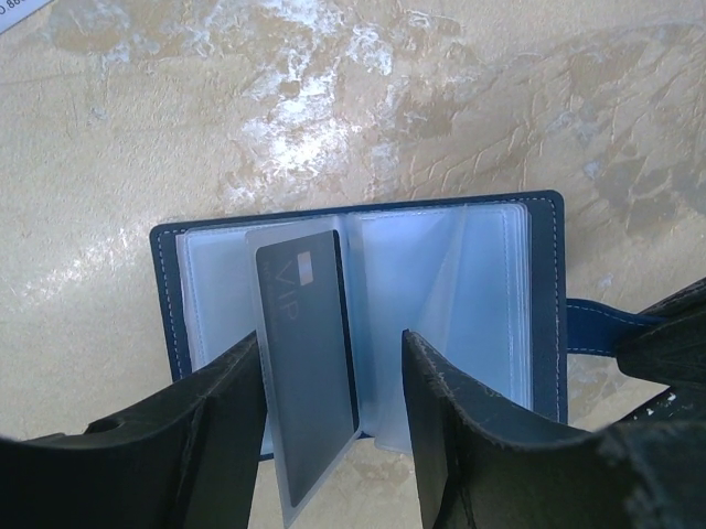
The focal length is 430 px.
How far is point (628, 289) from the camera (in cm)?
20.8
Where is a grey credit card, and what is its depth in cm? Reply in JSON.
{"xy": [300, 270], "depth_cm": 14.5}
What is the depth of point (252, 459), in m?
0.12
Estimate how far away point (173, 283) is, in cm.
16.3
